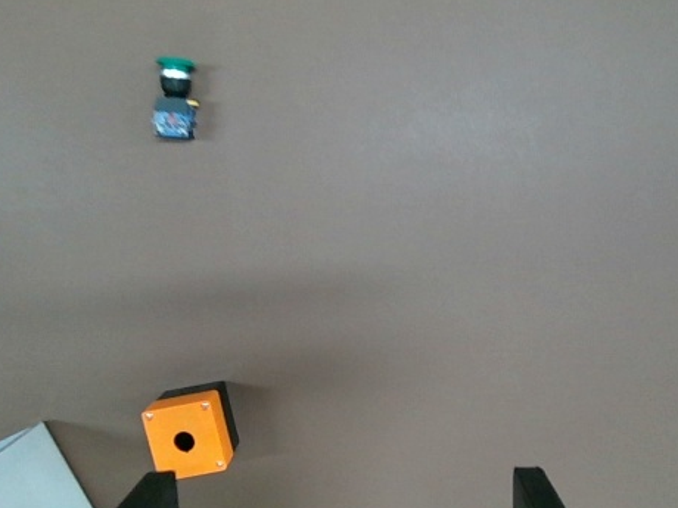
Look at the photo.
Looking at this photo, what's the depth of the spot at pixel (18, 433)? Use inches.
Roughly 25.8 in.

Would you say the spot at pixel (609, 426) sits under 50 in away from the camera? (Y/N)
Y.

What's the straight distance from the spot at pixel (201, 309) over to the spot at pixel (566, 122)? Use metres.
Roughly 0.443 m.

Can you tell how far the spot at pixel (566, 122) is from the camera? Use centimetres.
Roughly 59.1 cm.

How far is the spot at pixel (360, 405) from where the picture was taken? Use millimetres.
Roughly 640 mm.

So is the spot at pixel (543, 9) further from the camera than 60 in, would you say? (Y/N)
N.

